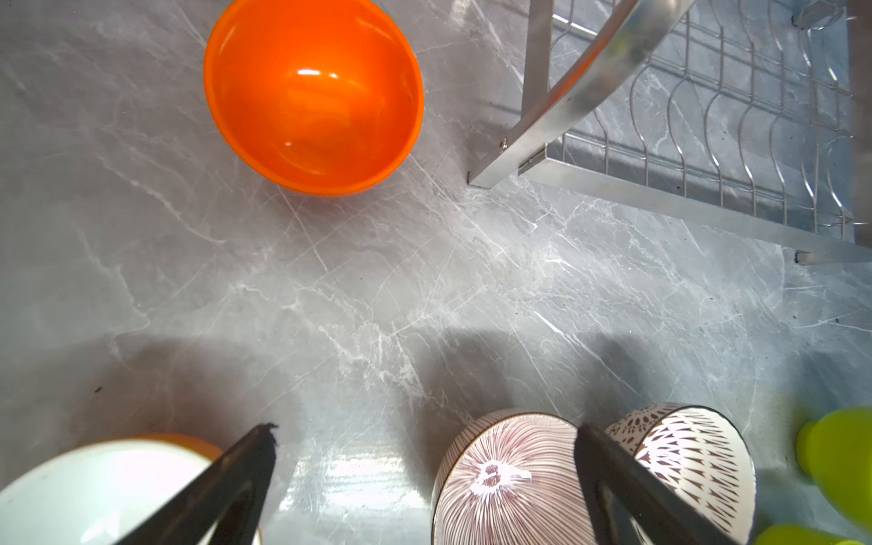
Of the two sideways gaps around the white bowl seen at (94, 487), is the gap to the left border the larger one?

No

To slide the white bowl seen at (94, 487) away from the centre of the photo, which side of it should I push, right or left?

Right

